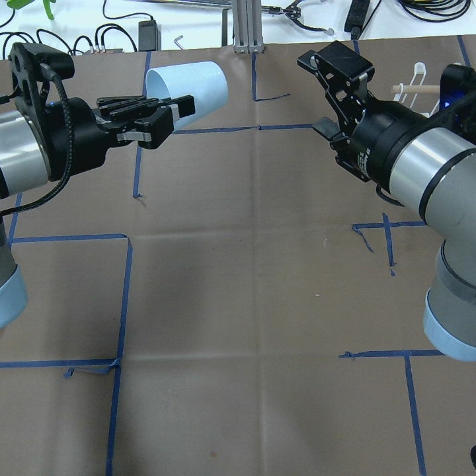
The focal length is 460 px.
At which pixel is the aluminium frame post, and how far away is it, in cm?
(248, 38), 103.2 cm
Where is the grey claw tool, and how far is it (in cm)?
(293, 11), 120.9 cm
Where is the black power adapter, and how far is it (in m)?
(149, 34), 1.204 m
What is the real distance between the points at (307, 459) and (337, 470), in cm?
4.7
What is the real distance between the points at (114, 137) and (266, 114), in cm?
57.6
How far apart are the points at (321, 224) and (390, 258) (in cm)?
14.1
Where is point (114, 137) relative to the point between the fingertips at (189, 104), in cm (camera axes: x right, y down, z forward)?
-6.6, 5.8, -8.3
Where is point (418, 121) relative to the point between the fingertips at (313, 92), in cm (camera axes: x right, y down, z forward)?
7.6, 6.7, -12.9
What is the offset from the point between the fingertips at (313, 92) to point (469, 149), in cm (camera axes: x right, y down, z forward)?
10.3, 9.9, -16.8
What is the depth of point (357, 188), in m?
0.909
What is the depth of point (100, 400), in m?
0.773
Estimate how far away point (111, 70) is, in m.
1.080
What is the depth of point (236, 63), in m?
1.055
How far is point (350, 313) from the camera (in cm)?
80.7
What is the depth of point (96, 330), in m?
0.826
